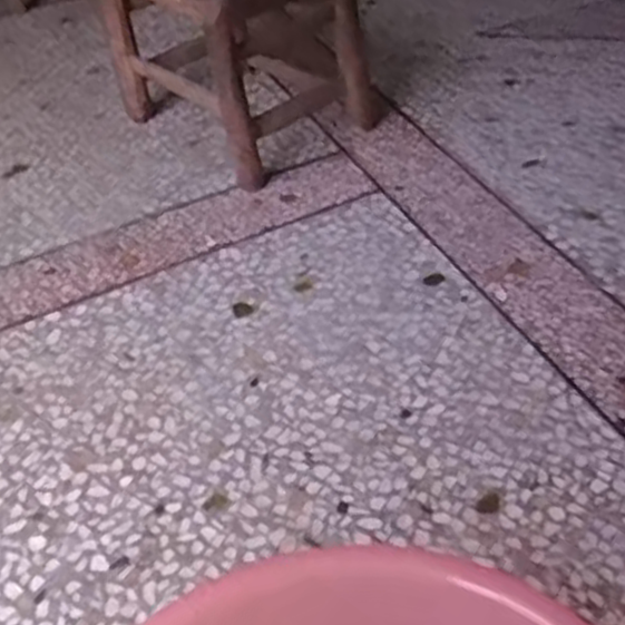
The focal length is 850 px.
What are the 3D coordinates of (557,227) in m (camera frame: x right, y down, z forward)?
(0.371, -0.128, 1.249)

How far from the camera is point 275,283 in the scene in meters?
1.239

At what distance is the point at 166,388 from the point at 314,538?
0.993 ft

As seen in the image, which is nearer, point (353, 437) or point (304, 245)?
point (353, 437)

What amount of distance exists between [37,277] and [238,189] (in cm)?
34.1

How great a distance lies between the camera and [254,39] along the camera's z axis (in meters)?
1.629

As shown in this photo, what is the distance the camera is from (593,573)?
0.855m

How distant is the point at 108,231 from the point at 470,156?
1.985 ft

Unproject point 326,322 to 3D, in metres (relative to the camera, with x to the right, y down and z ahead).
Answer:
(0.021, 0.013, 1.168)

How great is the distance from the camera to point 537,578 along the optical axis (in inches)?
33.86

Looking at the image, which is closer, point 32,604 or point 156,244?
point 32,604

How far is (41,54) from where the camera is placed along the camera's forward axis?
1.927 metres

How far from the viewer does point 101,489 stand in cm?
101.0

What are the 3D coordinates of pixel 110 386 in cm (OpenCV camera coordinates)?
(-25.5, 9.2, 112.8)

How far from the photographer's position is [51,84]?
1809 mm

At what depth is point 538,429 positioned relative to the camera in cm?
99.0

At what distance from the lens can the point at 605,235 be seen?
1.223 metres

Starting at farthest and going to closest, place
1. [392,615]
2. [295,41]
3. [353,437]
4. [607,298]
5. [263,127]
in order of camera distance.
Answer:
[295,41], [263,127], [607,298], [353,437], [392,615]

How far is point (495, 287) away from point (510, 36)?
75.3 centimetres

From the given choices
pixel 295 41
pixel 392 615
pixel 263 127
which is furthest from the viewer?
pixel 295 41

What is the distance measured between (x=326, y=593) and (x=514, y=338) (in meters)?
0.494

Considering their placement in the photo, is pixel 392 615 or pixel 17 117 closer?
pixel 392 615

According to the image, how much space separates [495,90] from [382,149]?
0.276 m
